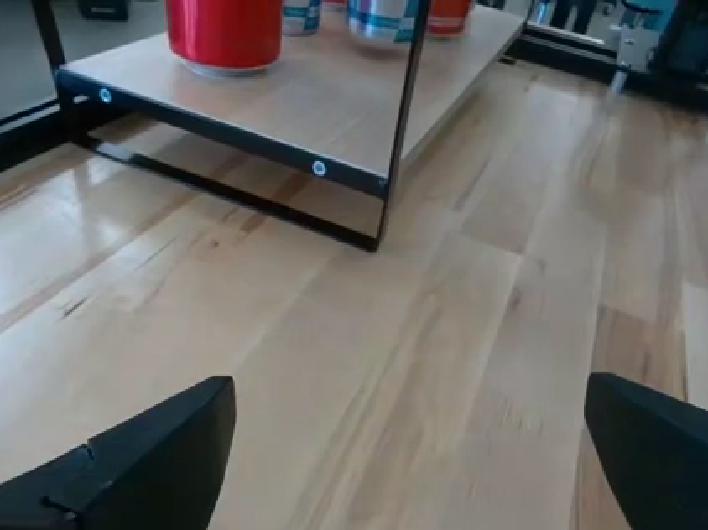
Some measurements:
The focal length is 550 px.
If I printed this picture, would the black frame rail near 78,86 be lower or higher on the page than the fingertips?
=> The black frame rail near 78,86 is higher in the picture.
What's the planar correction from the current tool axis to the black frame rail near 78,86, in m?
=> Move the gripper 0.169 m left and 0.068 m up.
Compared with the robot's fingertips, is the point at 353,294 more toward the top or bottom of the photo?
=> The point at 353,294 is nearer the top of the photo than the robot's fingertips.
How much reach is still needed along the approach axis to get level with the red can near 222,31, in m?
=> 0.235 m.
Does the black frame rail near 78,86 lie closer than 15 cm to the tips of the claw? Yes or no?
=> No
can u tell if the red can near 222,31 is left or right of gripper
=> Going by the photo, left.
